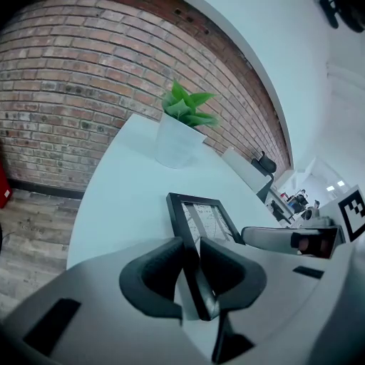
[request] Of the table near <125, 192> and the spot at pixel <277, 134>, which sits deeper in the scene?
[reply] Ranking the table near <125, 192> and the spot at pixel <277, 134> by depth, the farther comes out as the spot at pixel <277, 134>.
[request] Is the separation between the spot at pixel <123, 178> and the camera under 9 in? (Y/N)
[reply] Y
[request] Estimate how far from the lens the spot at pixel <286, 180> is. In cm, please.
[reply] Seen from the camera, the spot at pixel <286, 180> lies at a depth of 196.2 cm.
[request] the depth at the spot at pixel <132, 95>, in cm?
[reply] In camera coordinates, the spot at pixel <132, 95> has a depth of 46.0 cm.
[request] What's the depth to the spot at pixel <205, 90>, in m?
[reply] The distance between the lens and the spot at pixel <205, 90> is 0.548 m.
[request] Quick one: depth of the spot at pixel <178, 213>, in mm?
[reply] Measured from the camera, the spot at pixel <178, 213> is 131 mm away.
